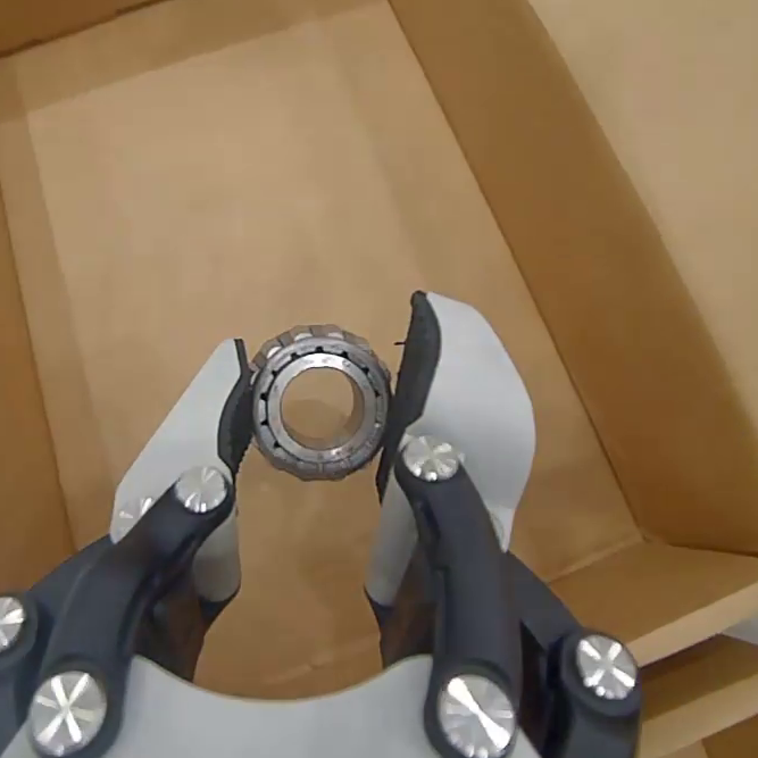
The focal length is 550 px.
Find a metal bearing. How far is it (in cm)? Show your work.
Pixel: (307, 349)
Edge pixels: (321, 325), (321, 479)
Size in the image = 479 - 325 = 154 px
Real size: about 3.4 cm
Depth = focal length * real size / size in the image = 550 * 3.4 / 154 = 12.1 cm
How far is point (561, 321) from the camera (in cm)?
20.1
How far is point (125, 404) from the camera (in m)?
0.215
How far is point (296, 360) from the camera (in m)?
0.121
